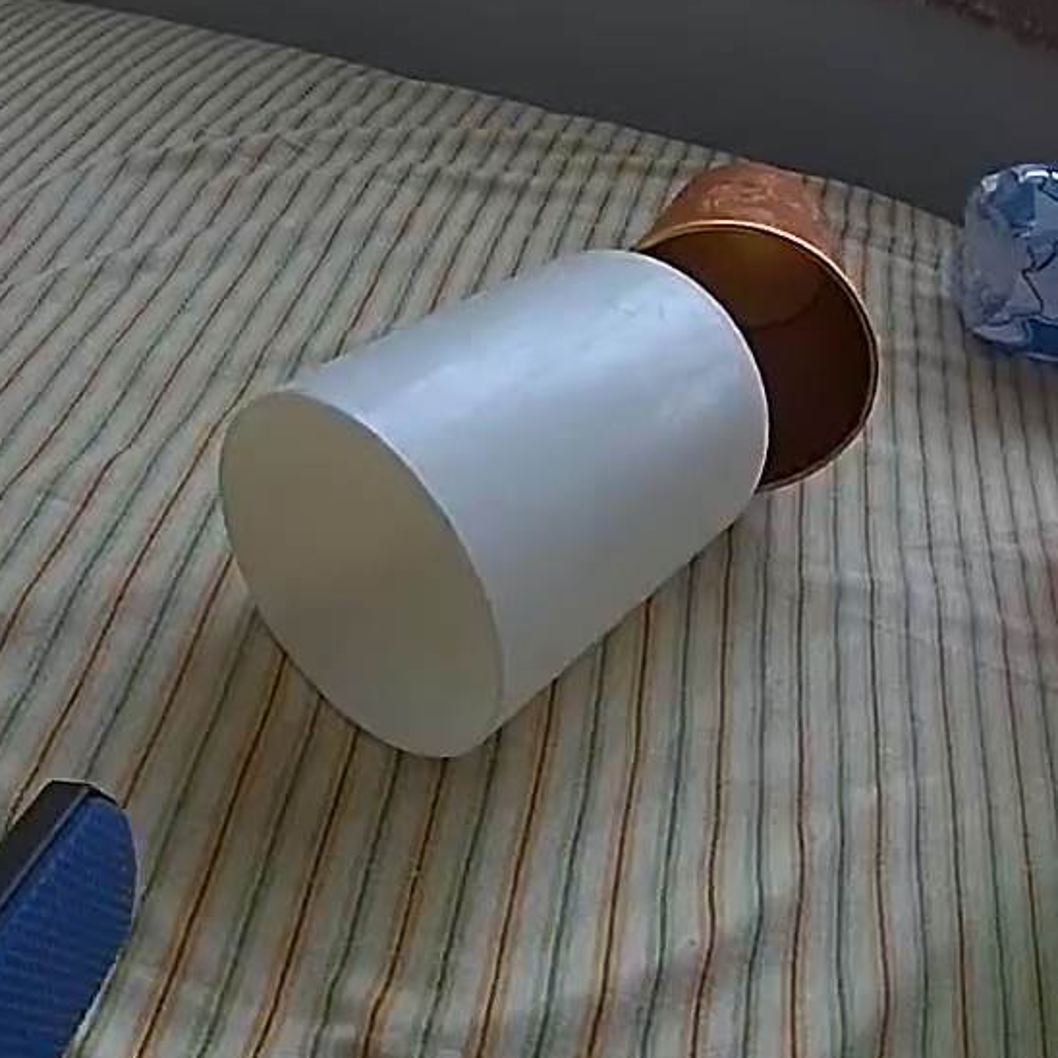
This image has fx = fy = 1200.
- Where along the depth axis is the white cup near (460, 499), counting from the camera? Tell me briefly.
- That's 0.182 m.
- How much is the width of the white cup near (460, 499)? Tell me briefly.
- 0.065 m, roughly.
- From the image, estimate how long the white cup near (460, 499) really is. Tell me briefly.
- I make the white cup near (460, 499) about 0.108 m.
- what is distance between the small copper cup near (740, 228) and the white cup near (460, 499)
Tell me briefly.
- Somewhere around 0.113 m.
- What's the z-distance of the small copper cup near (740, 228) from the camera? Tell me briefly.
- The depth is 0.262 m.
